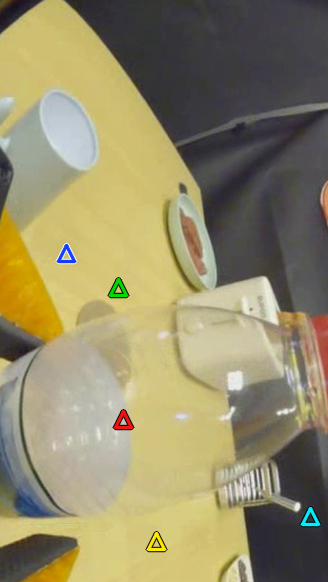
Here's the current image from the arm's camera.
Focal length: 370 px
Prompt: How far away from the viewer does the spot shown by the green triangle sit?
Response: 42.2 centimeters

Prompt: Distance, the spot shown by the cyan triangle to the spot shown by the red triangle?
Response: 76.1 centimeters

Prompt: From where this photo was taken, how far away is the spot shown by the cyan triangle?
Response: 60.4 centimeters

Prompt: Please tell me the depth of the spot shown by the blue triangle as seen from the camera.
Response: 35.6 centimeters

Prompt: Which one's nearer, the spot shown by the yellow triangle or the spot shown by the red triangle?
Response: The spot shown by the red triangle

